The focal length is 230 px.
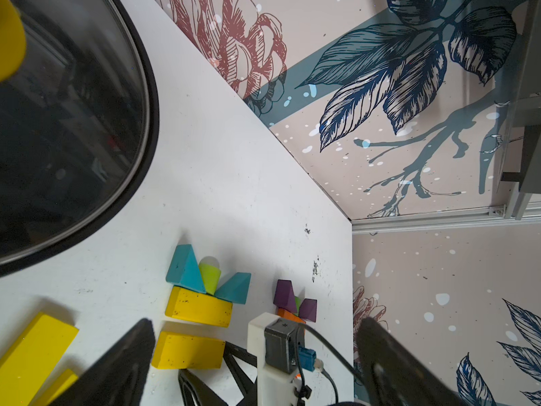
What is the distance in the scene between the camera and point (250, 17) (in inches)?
13.06

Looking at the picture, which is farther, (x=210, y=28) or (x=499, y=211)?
(x=499, y=211)

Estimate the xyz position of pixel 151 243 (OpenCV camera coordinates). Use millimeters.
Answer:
(-134, 42, 246)

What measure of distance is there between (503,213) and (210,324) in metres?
0.81

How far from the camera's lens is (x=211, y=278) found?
28.9 centimetres

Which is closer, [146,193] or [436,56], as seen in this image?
[146,193]

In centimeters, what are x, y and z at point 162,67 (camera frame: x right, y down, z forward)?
(-14.2, -16.6, 28.5)

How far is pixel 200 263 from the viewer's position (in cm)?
29.4

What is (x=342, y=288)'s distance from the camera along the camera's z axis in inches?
27.60

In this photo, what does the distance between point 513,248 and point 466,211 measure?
13.0cm

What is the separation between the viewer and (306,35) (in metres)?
0.35

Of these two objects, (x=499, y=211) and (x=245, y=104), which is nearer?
(x=245, y=104)

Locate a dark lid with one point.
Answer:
(37, 140)

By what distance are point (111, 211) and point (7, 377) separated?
0.469 ft

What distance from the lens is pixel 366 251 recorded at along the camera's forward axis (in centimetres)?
86.7

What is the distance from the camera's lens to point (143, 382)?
0.279 feet

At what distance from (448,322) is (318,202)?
462 millimetres

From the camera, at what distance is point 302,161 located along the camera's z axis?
2.041 feet
